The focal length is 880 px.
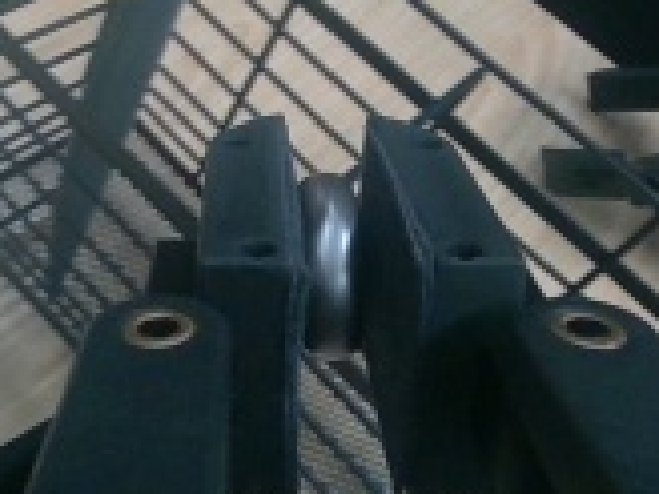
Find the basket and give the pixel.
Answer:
(54, 106)

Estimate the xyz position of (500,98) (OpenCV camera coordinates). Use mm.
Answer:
(90, -80, 474)

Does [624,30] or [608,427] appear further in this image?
[624,30]

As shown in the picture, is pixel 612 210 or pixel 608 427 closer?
pixel 608 427

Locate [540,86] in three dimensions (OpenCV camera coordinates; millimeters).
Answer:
(116, -90, 492)

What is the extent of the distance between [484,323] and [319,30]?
15.07 inches

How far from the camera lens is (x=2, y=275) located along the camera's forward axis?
0.297 metres

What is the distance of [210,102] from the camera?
1.251 feet

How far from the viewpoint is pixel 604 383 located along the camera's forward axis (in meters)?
0.068

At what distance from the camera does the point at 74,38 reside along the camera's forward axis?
36.9 cm

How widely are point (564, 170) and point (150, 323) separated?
0.377m

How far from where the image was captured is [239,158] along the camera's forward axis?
9.8cm

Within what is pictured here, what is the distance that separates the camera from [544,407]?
0.067 metres

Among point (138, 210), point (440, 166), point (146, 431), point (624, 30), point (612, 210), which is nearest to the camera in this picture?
point (146, 431)

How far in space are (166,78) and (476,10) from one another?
21.1cm

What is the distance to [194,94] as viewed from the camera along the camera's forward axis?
0.379 metres

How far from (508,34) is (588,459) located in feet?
1.558

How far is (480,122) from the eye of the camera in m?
0.456
